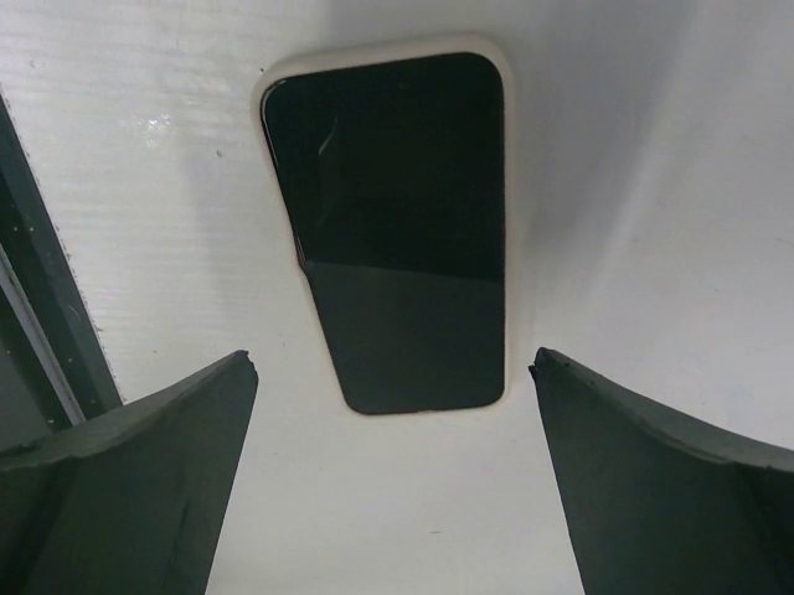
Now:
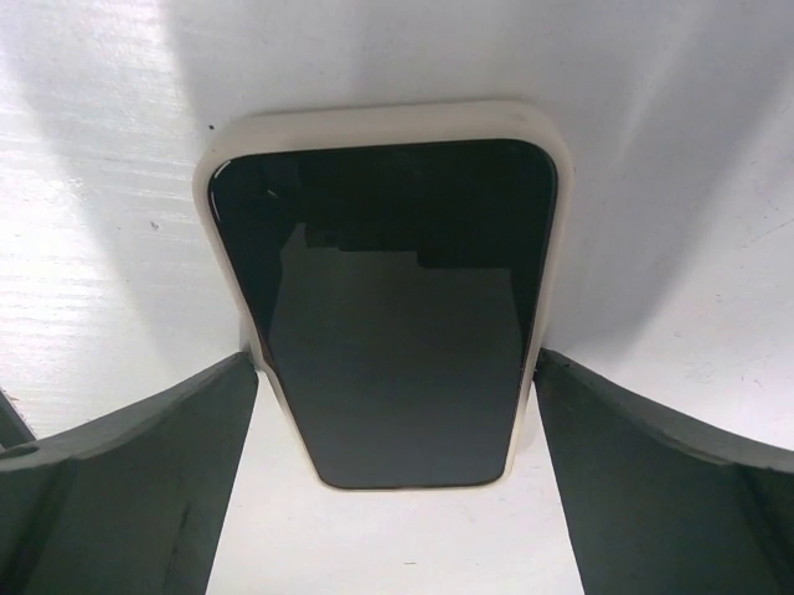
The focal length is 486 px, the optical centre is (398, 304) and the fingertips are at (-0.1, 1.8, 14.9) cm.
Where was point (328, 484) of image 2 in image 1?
[353, 409]
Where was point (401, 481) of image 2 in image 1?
[417, 405]
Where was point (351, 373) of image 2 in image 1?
[367, 271]
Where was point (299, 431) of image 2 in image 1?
[327, 346]
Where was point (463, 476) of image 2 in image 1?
[470, 397]
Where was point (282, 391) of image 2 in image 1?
[312, 297]
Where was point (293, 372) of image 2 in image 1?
[322, 278]
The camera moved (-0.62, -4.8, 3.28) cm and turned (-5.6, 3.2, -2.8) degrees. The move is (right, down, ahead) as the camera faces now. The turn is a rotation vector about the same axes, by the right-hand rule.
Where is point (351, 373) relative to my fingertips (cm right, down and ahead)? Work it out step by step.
In image 1: (367, 271)
Lens distortion: small
Without the rotation = (367, 271) rotated by (5.6, -3.2, 2.8) degrees = (342, 220)
Parallax in y = 220 - 373 = -153 px
Pixels from centre = 220 - 304 = -84 px
Depth = (focal length * move down - pixels from centre * move ahead) / parallax = (486 * (-4.8) - (-84) * 3.28) / (-153) = (-2332.8 - (-275.52)) / (-153) = -2057.28 / (-153) = 13.4 cm
Right of the camera = (x - centre x) * depth / focal length = (351 - 398) * 13.4 / 486 = -1.3 cm
Down from the camera = (y - centre y) * depth / focal length = (373 - 304) * 13.4 / 486 = 1.9 cm
Offset = (right, down, depth) - fingertips = (-1.3, 1.9, 13.4) - (-0.1, 1.8, 14.9) = (-1.2, 0.1, -1.5) cm
Between the fingers? maybe
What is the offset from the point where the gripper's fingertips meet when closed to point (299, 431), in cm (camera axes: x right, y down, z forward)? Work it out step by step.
In image 1: (327, 346)
Lens distortion: small
Without the rotation = (327, 346) rotated by (5.6, -3.2, 2.8) degrees = (298, 294)
Parallax in y = 294 - 431 = -137 px
Pixels from centre = 294 - 304 = -10 px
Depth = (focal length * move down - pixels from centre * move ahead) / parallax = (486 * (-4.8) - (-10) * 3.28) / (-137) = (-2332.8 - (-32.8)) / (-137) = -2300 / (-137) = 16.8 cm
Right of the camera = (x - centre x) * depth / focal length = (299 - 398) * 16.8 / 486 = -3.4 cm
Down from the camera = (y - centre y) * depth / focal length = (431 - 304) * 16.8 / 486 = 4.4 cm
Offset = (right, down, depth) - fingertips = (-3.4, 4.4, 16.8) - (-0.1, 1.8, 14.9) = (-3.3, 2.6, 1.9) cm
Between the fingers? no
